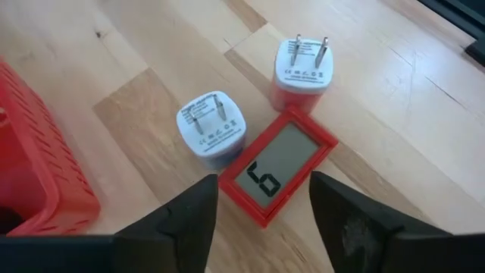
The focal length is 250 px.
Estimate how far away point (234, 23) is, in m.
0.18
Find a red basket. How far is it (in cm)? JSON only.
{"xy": [46, 192], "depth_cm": 8.5}
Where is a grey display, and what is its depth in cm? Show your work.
Position in the image: (263, 179)
Edge pixels: (249, 195), (305, 134)
Span in pixels = √((305 − 249)² + (195 − 134)²) = 83 px
Physical span ≈ 4.5 cm
Distance = focal length × physical span ÷ span in pixels = 250 × 4.5 ÷ 83 = 13.6 cm
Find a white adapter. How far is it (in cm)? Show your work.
Position in the image: (211, 122)
Edge pixels: (189, 147), (239, 110)
Span in pixels = √((239 − 189)² + (147 − 110)²) = 62 px
Physical span ≈ 3.0 cm
Distance = focal length × physical span ÷ span in pixels = 250 × 3.0 ÷ 62 = 12.1 cm
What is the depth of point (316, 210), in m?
0.10
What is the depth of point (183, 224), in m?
0.06
